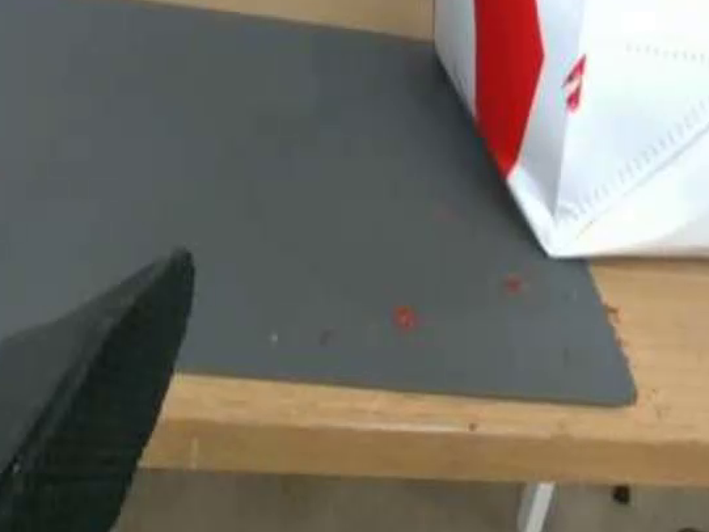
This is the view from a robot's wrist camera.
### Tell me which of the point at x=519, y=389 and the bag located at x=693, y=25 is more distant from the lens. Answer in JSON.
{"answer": "bag located at x=693, y=25"}

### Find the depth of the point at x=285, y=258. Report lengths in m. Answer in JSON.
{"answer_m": 0.300}

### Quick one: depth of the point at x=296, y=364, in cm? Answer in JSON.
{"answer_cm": 24.7}

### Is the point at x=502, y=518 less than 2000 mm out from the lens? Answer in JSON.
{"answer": true}

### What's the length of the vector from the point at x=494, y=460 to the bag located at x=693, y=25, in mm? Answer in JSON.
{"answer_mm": 186}

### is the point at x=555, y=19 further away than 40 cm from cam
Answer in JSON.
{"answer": false}

